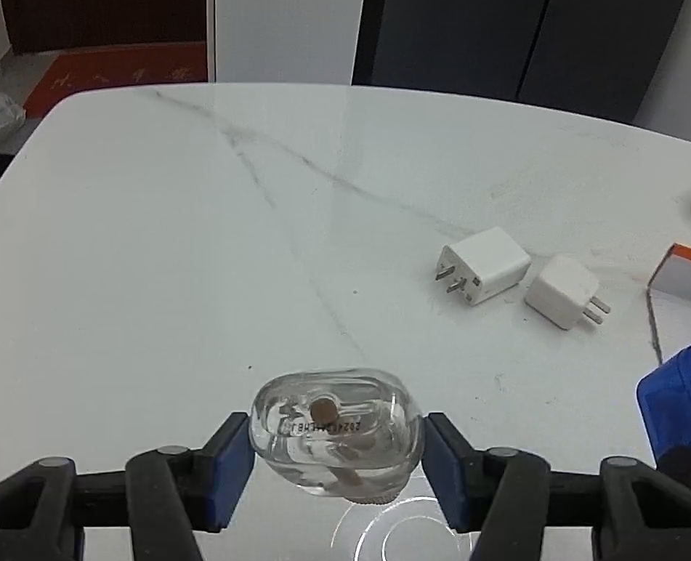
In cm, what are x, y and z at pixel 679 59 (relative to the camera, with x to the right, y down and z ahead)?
(93.3, -63.1, 122.9)

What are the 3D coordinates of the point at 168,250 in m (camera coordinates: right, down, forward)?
(-0.120, -0.021, 0.358)

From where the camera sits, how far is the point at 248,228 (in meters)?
0.381

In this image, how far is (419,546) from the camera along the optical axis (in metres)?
0.246

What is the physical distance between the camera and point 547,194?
0.455 meters

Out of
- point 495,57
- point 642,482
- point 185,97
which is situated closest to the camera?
point 642,482

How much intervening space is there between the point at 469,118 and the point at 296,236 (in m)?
0.253

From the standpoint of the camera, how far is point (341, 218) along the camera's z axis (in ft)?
1.307

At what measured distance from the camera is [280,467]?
13.5 centimetres

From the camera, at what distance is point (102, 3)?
1.819 metres

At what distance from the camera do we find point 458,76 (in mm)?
1319

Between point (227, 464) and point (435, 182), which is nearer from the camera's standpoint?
point (227, 464)

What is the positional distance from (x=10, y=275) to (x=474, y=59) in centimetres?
123.8

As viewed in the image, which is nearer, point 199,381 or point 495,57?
point 199,381

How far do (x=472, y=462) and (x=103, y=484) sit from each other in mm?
74

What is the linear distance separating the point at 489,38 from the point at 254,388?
1218 mm

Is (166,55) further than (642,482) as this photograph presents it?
Yes

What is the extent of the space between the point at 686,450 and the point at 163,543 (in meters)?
0.146

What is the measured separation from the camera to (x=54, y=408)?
0.883 ft

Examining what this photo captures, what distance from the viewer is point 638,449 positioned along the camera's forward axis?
29.4 centimetres

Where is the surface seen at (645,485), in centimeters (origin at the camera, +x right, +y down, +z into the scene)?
(5.5, 3.7, 8.4)

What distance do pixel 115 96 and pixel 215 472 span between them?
19.08 inches

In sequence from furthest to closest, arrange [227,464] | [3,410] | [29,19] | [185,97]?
[29,19] → [185,97] → [3,410] → [227,464]
